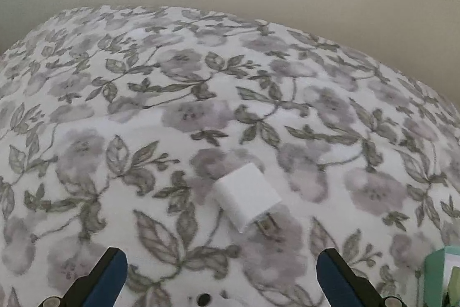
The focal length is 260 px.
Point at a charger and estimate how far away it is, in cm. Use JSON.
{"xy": [248, 196], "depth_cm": 19.7}
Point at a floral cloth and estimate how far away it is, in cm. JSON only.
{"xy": [180, 96], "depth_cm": 28.8}
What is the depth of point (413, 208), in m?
0.218
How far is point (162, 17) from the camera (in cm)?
41.0
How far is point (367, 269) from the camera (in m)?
0.189
